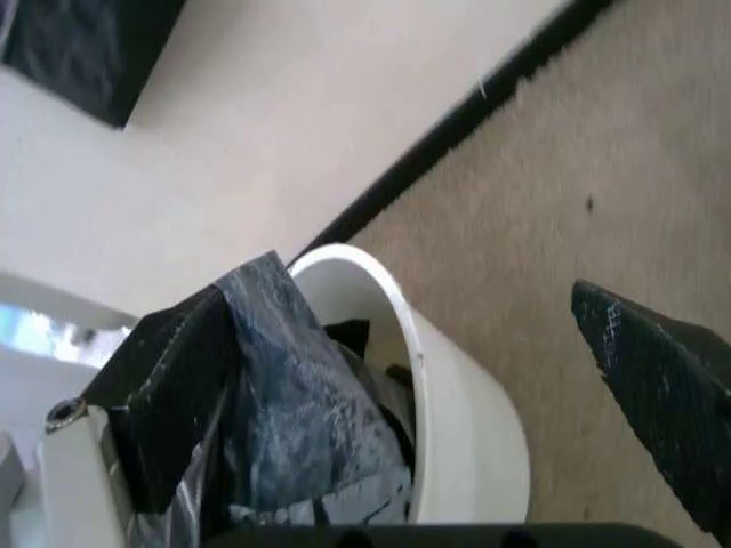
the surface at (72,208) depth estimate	23.5 inches.
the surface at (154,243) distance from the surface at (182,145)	8.0 inches.
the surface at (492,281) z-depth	20.7 inches.
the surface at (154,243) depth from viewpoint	26.8 inches.
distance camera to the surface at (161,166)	22.4 inches.
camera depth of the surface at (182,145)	21.6 inches.
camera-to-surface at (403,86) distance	20.8 inches.
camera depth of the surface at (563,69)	20.3 inches.
